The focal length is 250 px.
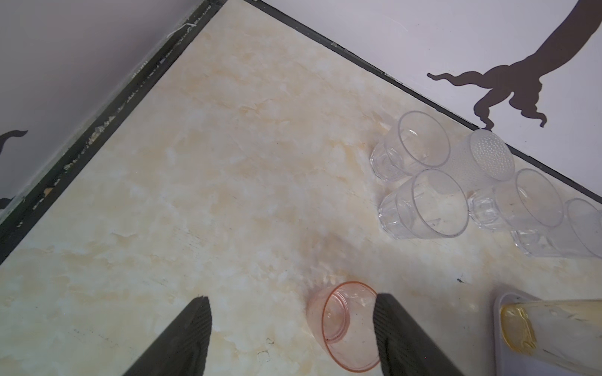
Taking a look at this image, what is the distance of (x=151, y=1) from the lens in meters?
0.360

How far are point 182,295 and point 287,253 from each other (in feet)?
0.432

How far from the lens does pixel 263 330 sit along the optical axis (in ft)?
0.997

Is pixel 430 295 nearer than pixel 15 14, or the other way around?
pixel 15 14

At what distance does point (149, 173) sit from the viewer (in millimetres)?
316

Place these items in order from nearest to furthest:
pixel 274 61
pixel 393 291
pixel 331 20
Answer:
pixel 393 291, pixel 274 61, pixel 331 20

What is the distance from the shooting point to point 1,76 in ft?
0.764

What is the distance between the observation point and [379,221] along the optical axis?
396mm

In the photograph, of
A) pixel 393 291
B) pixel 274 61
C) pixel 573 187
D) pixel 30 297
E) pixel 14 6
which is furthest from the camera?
pixel 573 187

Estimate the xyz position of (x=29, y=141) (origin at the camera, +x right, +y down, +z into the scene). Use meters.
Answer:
(-0.330, -0.054, 0.289)

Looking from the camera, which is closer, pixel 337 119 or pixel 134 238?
pixel 134 238

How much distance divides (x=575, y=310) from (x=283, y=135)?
1.342 ft

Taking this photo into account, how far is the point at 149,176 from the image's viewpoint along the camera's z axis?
0.314 meters

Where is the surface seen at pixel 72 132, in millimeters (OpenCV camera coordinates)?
(-326, -74, 339)

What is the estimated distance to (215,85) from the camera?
1.252 feet

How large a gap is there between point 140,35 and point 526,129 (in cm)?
75.4

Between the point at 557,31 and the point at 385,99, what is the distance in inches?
10.39

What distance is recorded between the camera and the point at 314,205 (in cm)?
37.1

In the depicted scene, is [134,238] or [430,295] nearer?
[134,238]

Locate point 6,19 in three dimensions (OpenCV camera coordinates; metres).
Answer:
(-0.278, -0.148, 0.214)

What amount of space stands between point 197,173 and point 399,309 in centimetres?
30.7

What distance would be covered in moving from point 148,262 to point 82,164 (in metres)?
0.142

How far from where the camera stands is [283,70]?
1.409ft
